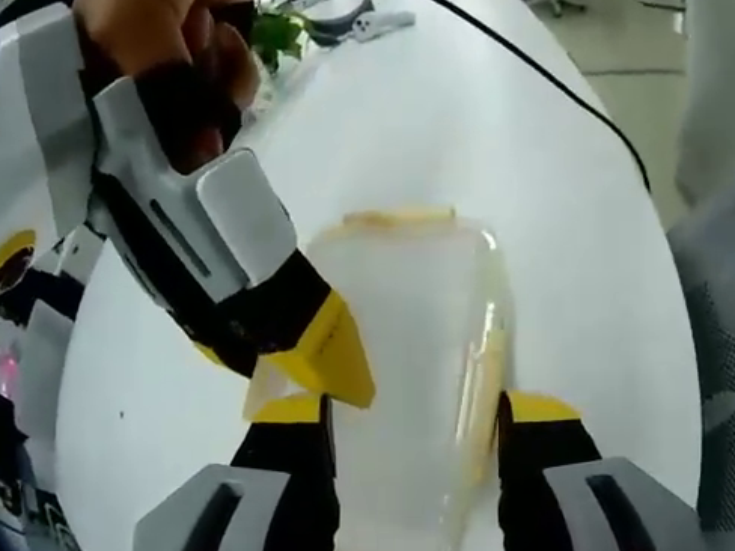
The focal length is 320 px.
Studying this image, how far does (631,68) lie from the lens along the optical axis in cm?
108.9

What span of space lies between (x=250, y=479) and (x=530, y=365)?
0.162 metres

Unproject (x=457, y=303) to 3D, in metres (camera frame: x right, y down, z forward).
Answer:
(0.059, 0.019, 0.205)

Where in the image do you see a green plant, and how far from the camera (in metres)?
(279, 32), 0.426 metres

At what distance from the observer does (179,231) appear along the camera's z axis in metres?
0.070

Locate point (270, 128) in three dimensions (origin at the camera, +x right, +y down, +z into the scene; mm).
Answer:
(-169, -238, 478)

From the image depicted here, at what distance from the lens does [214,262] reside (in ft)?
0.238

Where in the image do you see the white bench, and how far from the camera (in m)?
(523, 170), 0.226 m

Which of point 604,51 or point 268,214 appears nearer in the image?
point 268,214

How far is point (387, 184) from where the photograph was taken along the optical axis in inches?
11.24

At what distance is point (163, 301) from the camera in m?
0.120

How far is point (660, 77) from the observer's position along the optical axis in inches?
38.14

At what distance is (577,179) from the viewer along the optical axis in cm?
19.9

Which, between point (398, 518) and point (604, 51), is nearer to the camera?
point (398, 518)

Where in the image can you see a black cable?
(517, 50)

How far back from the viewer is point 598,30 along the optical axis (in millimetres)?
1339

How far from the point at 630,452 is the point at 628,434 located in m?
0.012

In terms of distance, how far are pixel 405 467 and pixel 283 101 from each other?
1.924ft

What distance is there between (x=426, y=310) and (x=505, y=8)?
0.583 metres

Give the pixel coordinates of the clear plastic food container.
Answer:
(410, 396)

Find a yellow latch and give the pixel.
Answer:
(399, 217)

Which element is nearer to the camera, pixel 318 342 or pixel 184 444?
pixel 318 342
